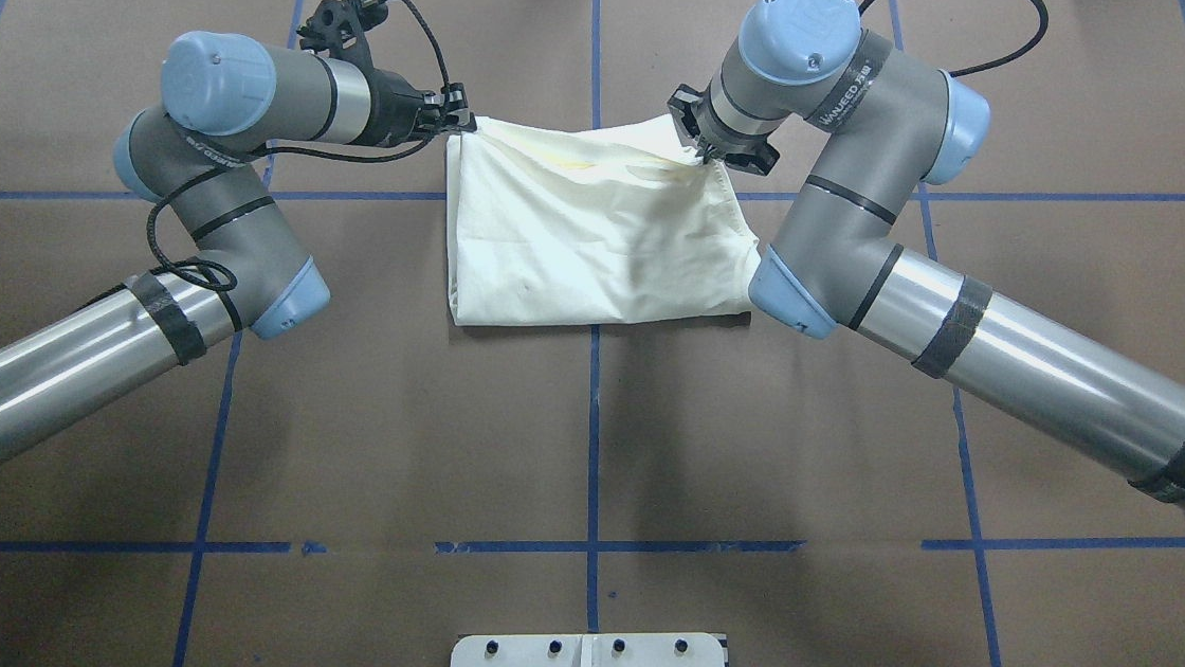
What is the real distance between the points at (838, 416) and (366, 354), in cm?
52.6
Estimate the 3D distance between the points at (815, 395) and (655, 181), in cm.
29.9
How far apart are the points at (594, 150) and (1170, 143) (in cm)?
73.2
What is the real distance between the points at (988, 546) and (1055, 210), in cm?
41.3
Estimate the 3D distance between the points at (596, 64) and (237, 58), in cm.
50.9
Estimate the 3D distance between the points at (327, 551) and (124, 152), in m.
0.420
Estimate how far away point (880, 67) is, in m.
0.532
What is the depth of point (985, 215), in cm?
89.4
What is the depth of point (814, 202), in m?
0.561
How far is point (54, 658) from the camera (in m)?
0.713
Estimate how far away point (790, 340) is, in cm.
83.8
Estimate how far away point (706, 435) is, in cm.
79.6
